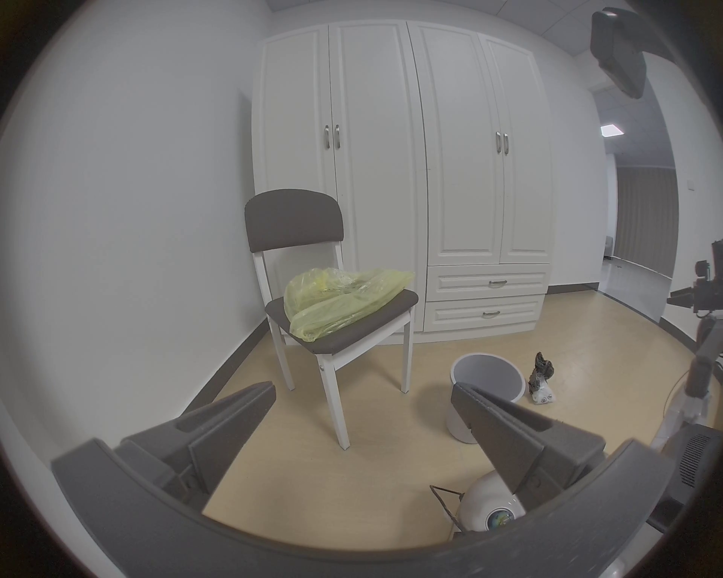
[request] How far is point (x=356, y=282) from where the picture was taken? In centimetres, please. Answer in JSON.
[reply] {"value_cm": 64.4}
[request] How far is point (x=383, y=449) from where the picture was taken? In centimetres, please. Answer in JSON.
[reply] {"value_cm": 51.9}
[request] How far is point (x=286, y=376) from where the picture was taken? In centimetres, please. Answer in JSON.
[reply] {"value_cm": 75.3}
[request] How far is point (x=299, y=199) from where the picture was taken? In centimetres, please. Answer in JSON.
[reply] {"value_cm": 64.9}
